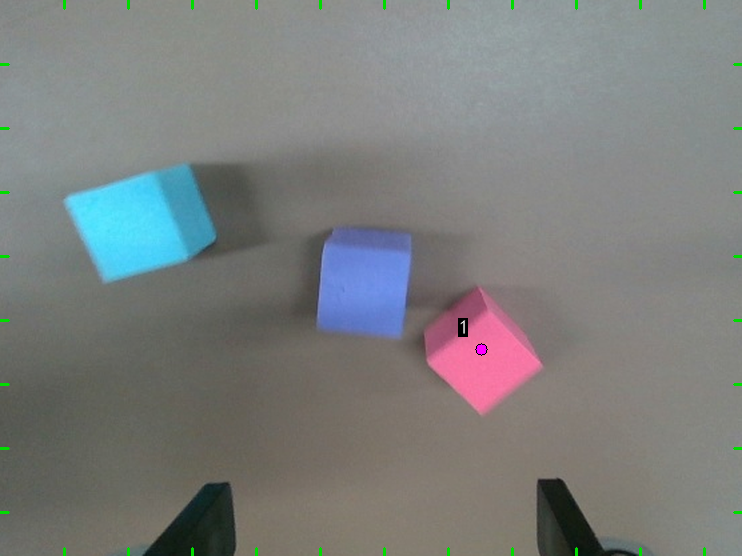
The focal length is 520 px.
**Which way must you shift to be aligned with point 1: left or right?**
Right

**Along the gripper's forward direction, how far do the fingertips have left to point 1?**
8.1 in

